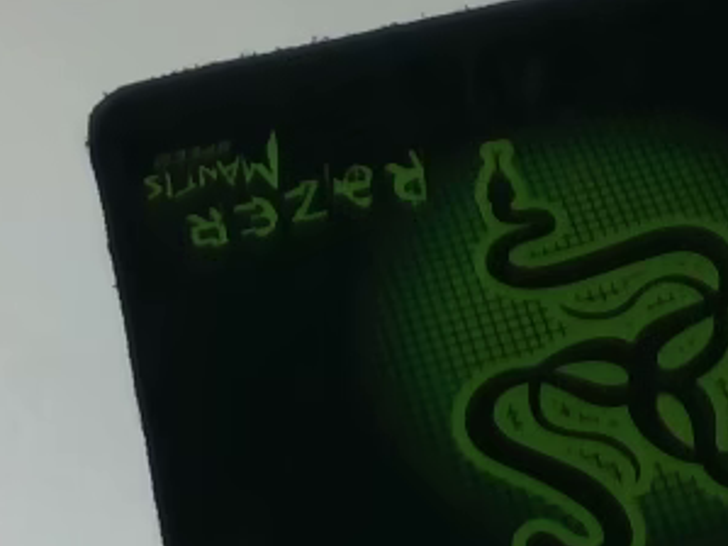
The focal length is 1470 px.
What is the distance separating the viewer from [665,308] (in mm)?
409

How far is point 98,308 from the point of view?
0.427m

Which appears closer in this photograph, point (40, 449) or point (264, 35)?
point (40, 449)

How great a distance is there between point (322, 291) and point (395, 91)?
0.076m

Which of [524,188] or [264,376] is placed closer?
[264,376]

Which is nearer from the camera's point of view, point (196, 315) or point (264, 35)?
point (196, 315)

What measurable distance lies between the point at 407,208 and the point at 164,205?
0.072 metres

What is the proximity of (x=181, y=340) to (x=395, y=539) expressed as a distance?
87mm

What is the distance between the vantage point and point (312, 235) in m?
0.433

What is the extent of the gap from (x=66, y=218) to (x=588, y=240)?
0.154 meters

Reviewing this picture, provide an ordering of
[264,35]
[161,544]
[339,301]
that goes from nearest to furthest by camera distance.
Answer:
[161,544] → [339,301] → [264,35]

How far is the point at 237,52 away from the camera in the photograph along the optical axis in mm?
476

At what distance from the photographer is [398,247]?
42.7cm

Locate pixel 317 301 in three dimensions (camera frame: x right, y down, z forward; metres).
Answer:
(-0.013, 0.008, 0.420)

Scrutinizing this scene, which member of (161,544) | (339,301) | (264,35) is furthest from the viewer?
(264,35)

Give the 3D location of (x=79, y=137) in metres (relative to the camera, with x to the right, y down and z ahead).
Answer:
(-0.087, -0.041, 0.462)

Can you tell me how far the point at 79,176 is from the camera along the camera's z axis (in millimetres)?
454

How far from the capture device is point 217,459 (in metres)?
0.395

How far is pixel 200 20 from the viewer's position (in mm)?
485

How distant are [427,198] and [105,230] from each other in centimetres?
9.5

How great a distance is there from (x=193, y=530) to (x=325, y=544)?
35 millimetres

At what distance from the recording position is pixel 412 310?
41.5cm

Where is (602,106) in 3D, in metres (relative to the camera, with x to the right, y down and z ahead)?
(0.073, -0.051, 0.452)
